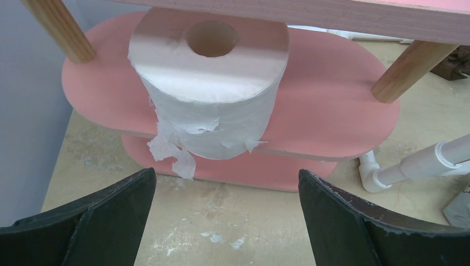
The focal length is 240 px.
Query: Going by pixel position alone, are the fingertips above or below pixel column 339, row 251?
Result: Above.
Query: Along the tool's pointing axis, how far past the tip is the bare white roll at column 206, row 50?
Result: About 9.1 cm.
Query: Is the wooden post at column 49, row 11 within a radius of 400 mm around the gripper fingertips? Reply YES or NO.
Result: YES
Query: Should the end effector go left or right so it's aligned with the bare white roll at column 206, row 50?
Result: Left.
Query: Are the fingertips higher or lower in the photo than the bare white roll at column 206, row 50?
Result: Lower.
